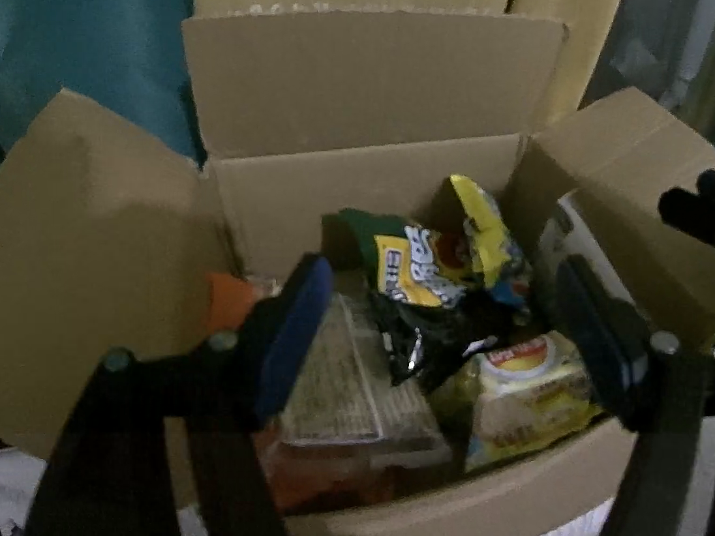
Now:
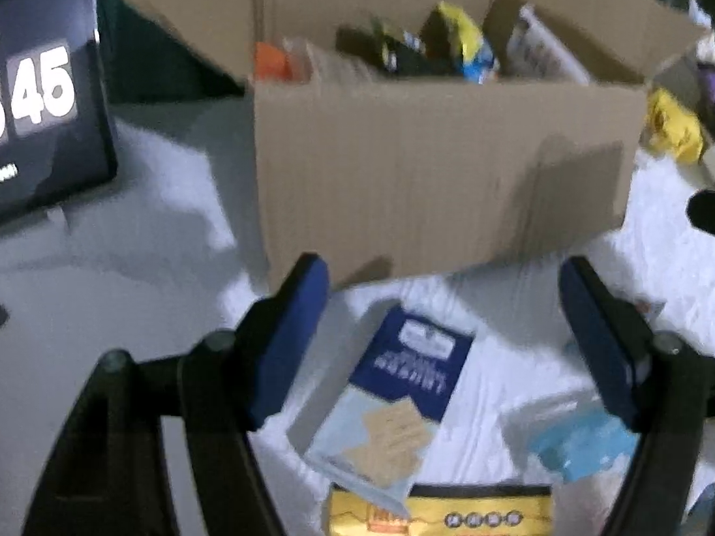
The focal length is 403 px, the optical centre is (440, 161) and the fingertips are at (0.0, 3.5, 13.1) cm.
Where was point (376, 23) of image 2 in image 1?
[368, 224]
